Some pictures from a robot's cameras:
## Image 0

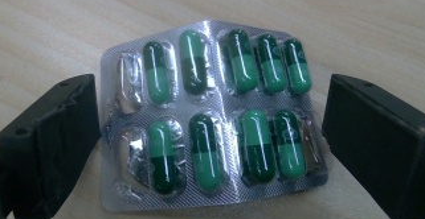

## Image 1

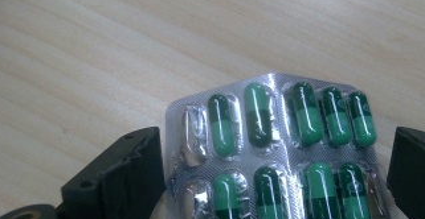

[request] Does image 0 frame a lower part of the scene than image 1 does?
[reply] yes
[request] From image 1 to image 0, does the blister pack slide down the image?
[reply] no
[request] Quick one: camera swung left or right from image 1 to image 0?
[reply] right
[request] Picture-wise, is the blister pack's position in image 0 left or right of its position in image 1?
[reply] left
